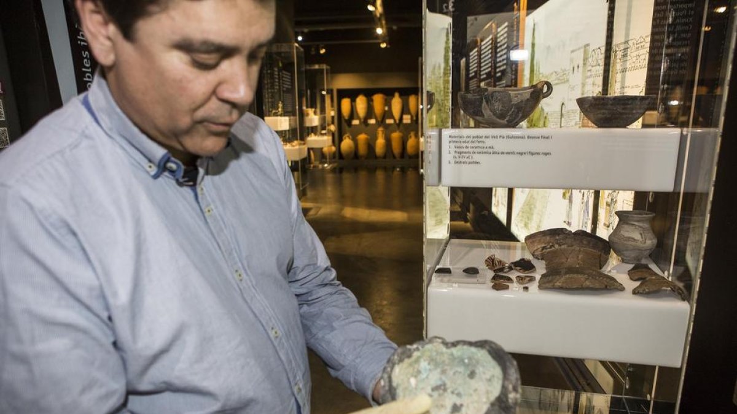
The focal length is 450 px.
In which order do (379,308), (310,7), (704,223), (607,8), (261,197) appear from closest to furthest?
1. (261,197)
2. (704,223)
3. (607,8)
4. (379,308)
5. (310,7)

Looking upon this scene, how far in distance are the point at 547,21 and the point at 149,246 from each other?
56.8 inches

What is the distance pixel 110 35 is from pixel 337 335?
0.71 metres

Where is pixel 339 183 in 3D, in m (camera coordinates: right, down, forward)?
(-0.54, -0.46, 8.62)

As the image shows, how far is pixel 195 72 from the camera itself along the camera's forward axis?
2.26ft

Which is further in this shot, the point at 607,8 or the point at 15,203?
the point at 607,8

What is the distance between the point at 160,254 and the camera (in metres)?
0.71

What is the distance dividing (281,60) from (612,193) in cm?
518

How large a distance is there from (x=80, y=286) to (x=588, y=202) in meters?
1.66

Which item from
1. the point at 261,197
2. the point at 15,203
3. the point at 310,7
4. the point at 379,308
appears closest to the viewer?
the point at 15,203

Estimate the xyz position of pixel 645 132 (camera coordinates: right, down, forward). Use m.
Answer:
(0.77, -0.21, 1.26)

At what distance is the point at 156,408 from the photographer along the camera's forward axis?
74 centimetres

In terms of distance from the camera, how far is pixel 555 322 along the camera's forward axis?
4.42 ft

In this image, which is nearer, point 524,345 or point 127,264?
point 127,264

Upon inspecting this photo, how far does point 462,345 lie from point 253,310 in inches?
14.8

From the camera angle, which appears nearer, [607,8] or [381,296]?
[607,8]

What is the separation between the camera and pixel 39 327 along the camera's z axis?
0.60 metres

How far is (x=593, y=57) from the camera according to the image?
154 cm

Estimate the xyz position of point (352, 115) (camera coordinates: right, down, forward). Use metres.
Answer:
(-0.39, -2.21, 10.88)

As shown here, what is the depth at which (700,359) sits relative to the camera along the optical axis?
1449 mm

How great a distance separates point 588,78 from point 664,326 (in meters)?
0.83

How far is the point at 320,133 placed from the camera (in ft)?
27.6

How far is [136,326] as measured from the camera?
2.24 feet
